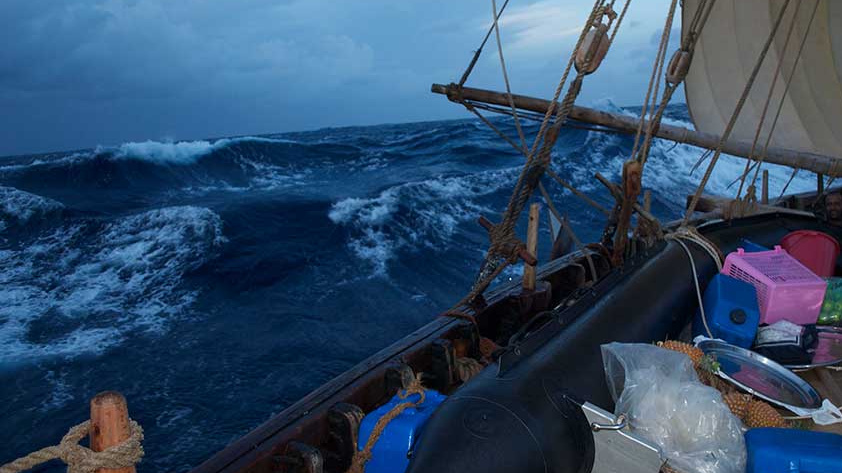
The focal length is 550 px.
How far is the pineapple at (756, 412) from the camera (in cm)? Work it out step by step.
Edge pixels: (722, 395), (789, 425)
True span ≈ 34.6 cm
Span in pixels = √((789 − 722)² + (425 − 395)²) = 73 px
Distance from the camera = focal length × true span / span in pixels = 550 × 34.6 / 73 = 260.7 cm
